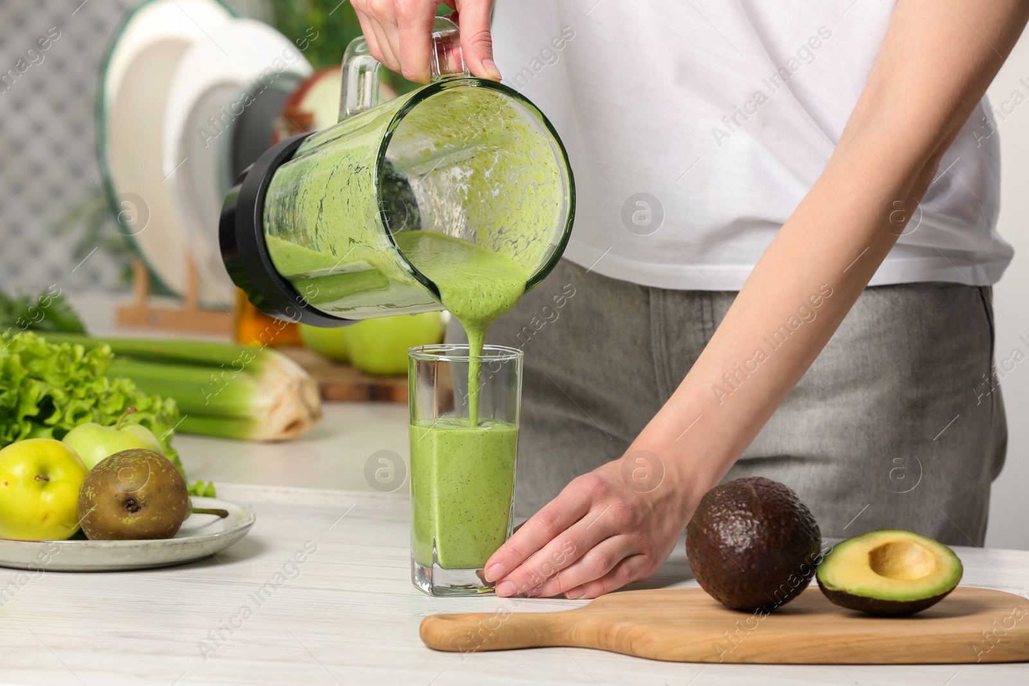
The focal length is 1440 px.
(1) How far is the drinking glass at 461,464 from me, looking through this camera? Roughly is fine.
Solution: 80 cm
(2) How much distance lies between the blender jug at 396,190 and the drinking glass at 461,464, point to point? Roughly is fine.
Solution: 17 cm
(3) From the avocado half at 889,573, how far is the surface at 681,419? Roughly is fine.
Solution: 14 cm
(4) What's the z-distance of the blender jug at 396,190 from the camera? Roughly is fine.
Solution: 85 cm
